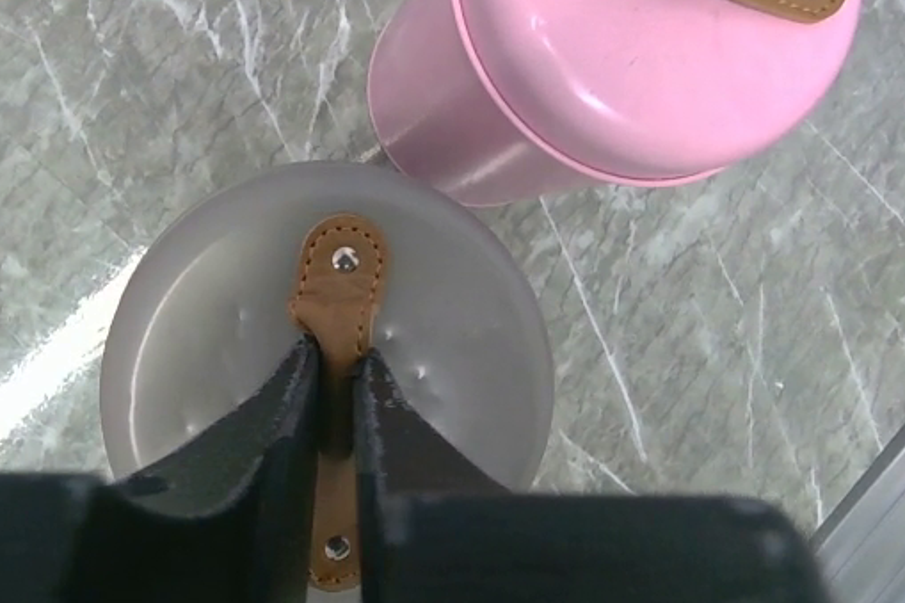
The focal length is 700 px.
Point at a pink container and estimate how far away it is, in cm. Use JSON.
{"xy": [544, 63], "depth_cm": 16.1}
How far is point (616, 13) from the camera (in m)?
0.161
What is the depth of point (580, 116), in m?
0.165
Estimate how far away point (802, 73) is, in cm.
17.2
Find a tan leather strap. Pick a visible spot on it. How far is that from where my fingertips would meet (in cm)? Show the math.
Where the fingertips would meet: pixel (339, 359), depth ≈ 14.9 cm
Tan leather strap: pixel (340, 289), depth ≈ 14.5 cm
Ahead = object depth − fingertip depth = 14.5 − 14.9 = -0.4 cm
Right of the fingertips ≈ 0.0 cm
Down from the fingertips ≈ -1.5 cm
Distance = √(ahead² + right² + down²) = √((-0.4)² + 0.0² + (-1.5)²) = 1.6 cm
